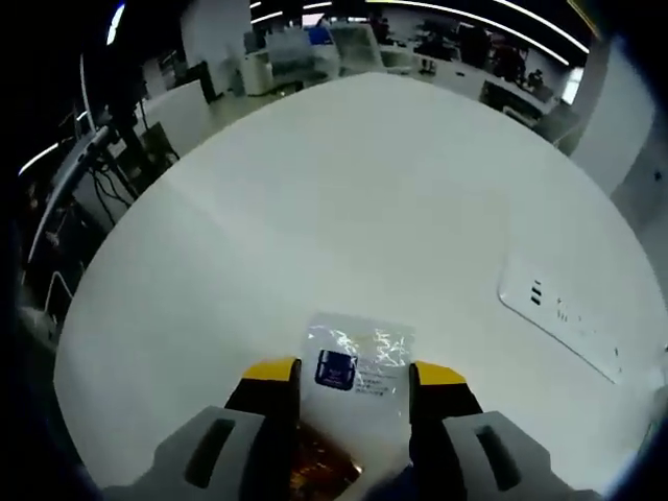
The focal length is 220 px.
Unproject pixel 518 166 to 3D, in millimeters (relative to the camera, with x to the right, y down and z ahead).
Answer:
(269, -151, 249)

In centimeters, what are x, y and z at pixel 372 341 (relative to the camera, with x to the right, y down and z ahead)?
(1.5, 5.0, 12.9)

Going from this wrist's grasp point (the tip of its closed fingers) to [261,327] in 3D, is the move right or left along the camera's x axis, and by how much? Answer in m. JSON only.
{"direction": "left", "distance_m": 0.068}

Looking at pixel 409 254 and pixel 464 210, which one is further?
pixel 464 210

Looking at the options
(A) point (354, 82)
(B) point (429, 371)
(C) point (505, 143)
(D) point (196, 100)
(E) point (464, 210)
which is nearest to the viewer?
(B) point (429, 371)

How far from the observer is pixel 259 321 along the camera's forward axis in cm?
13.4

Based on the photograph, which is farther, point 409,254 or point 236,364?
point 409,254

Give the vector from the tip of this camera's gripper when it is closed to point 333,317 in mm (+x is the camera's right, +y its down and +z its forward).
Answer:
(-21, -20, 9)

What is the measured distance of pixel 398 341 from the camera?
12.9 cm

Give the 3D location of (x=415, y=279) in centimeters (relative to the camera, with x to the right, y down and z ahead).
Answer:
(4.8, 1.3, 15.1)

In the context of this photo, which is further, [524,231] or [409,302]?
[524,231]

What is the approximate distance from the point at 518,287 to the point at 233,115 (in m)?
2.844

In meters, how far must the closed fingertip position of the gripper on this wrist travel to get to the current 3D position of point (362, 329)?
0.014

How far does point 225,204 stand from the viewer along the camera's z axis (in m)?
0.189

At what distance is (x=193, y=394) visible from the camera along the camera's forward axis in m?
0.104

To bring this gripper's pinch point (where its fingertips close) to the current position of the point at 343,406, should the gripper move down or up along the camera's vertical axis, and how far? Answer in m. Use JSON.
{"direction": "down", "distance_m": 0.029}

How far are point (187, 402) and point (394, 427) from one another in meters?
0.140

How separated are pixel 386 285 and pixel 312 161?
0.158 metres

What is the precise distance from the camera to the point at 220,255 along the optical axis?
16.0 cm

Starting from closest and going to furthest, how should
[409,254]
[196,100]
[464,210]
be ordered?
[409,254] < [464,210] < [196,100]

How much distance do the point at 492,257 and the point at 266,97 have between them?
10.223 ft

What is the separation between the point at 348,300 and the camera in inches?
5.64

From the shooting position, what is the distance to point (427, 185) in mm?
203

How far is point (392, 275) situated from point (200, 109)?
5.842ft

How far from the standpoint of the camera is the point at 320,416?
0.105 m

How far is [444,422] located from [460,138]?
1.165ft

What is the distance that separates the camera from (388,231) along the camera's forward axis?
0.172 meters
